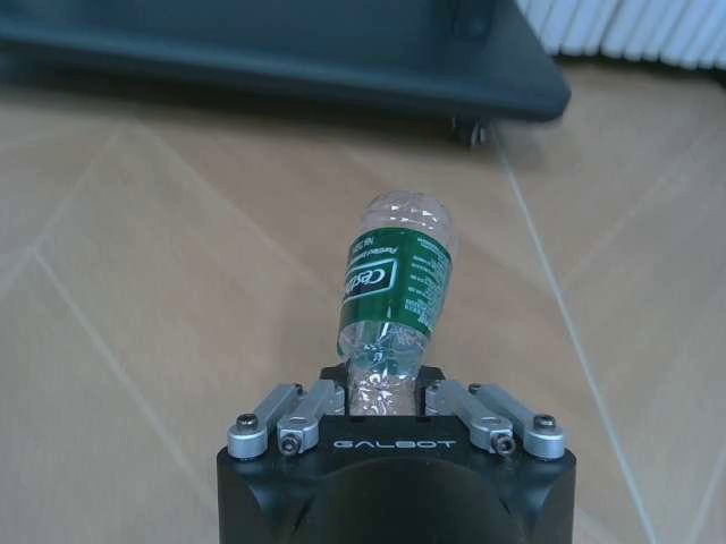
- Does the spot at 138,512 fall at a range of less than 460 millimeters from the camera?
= Yes
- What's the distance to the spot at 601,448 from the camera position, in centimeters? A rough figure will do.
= 29
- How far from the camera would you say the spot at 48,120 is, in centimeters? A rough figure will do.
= 44
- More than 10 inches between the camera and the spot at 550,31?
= Yes
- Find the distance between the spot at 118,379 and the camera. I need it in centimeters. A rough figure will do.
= 27
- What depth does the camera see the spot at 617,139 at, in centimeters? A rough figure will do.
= 58
